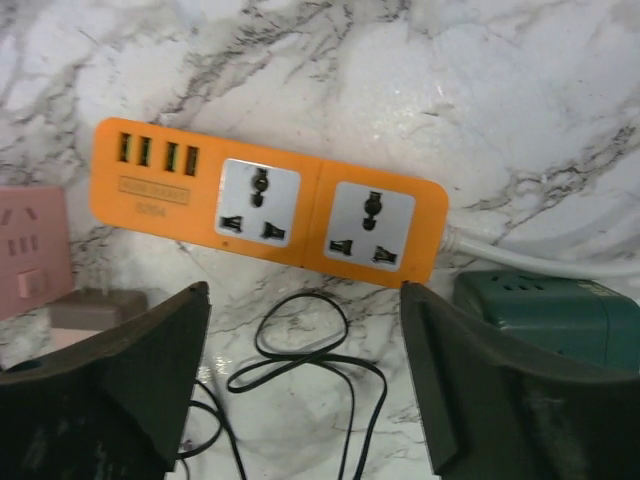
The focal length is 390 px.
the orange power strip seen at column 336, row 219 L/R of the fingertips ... Right.
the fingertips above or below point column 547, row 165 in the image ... Below.
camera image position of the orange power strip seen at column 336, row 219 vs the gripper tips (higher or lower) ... Higher.
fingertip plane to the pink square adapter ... 0.029 m.
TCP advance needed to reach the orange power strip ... 0.035 m.
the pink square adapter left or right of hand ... Left.
